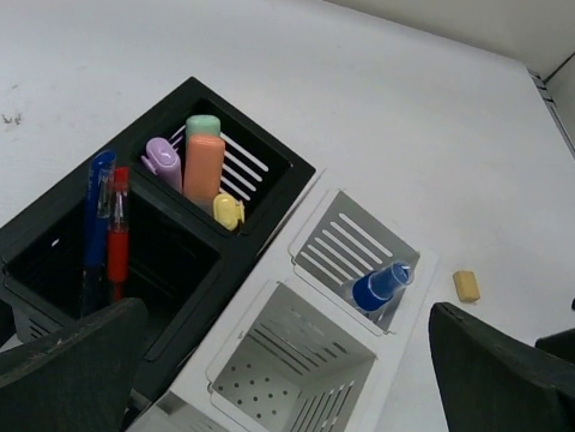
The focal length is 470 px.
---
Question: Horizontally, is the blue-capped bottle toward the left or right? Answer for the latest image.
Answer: right

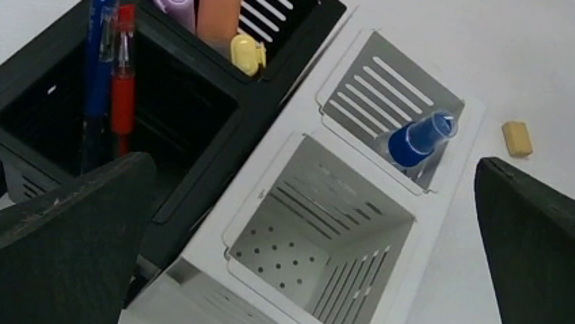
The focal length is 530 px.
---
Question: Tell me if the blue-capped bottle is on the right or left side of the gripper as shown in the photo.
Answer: right

